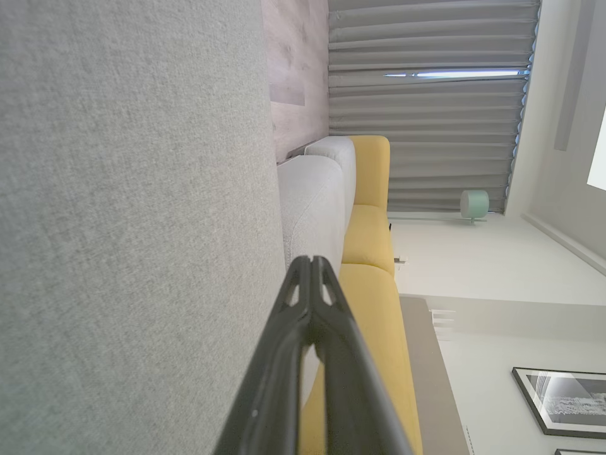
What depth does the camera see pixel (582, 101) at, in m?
Maybe 2.591m.
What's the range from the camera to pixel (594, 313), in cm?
Roughly 176.8cm.
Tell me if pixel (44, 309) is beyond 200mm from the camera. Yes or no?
no
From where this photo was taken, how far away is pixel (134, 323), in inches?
Close to 5.6in.
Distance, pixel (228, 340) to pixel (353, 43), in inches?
roughly 141.4in
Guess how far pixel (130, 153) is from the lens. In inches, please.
About 5.6in from the camera.
